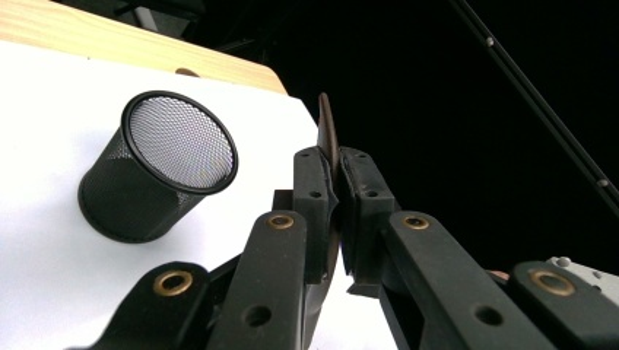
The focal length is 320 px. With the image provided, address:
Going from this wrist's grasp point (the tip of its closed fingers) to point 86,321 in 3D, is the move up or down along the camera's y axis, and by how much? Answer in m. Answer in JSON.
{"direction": "down", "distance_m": 0.093}

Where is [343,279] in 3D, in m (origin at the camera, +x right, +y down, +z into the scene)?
(0.048, 0.146, 0.443)

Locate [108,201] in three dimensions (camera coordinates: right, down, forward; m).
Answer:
(-0.147, 0.020, 0.231)

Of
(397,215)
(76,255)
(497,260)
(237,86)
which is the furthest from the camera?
(497,260)

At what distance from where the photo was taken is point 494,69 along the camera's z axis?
3.366 feet

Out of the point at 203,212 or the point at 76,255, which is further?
the point at 203,212

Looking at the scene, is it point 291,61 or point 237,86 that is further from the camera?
point 291,61

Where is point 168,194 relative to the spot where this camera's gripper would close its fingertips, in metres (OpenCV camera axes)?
(-0.106, 0.006, 0.103)

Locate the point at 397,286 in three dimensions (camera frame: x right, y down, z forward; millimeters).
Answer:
(22, 27, 77)

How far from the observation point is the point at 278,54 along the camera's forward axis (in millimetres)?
1508

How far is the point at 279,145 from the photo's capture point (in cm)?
50.6

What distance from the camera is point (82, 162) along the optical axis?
26.8 centimetres

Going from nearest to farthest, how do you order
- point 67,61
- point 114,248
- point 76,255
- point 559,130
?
point 76,255 → point 114,248 → point 67,61 → point 559,130

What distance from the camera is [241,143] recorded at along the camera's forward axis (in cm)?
43.7

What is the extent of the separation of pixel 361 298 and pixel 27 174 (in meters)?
0.396

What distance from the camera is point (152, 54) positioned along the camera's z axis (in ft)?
1.423

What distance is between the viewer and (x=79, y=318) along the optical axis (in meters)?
0.213

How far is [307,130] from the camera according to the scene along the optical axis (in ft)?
1.981

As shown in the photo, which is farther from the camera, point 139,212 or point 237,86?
point 237,86

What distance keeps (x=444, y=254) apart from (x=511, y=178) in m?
1.144

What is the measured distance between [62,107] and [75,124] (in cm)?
1.9

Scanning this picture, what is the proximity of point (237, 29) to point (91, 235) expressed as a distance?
140.7 centimetres

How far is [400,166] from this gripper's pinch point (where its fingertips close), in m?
1.166

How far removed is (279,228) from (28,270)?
22.9 cm

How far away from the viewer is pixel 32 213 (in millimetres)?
225

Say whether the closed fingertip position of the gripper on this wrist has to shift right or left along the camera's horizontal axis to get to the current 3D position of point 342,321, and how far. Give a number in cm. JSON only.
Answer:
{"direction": "right", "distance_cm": 3.2}

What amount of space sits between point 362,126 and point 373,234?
1.260m
